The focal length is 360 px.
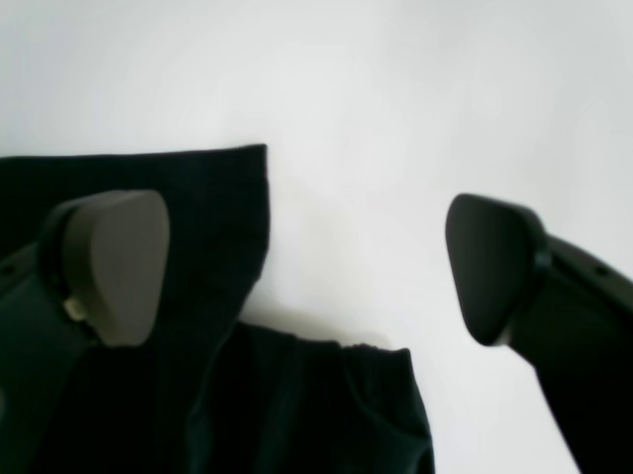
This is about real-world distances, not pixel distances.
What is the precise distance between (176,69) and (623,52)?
283mm

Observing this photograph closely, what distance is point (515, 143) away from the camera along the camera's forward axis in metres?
0.224

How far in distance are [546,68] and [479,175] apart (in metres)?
0.082

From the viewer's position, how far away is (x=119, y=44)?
0.236 m

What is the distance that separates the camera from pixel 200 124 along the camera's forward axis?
0.231m

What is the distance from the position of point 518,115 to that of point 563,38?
5.9 centimetres

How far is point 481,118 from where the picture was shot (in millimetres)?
226

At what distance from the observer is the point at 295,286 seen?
218 millimetres

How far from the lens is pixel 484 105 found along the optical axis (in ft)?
0.746

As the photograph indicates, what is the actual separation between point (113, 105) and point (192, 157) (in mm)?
66

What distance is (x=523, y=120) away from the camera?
0.226 m

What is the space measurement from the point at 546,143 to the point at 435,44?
92 mm

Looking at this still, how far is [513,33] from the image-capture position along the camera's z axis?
232 mm

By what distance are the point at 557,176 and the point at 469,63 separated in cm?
8.8

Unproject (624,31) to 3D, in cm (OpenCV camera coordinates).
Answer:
(19.3, -12.9, 23.1)

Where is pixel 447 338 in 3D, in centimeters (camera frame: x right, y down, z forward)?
(7.5, 5.9, 21.2)

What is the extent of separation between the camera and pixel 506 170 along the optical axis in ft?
0.731

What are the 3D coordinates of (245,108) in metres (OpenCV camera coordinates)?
(-0.046, -0.083, 0.231)
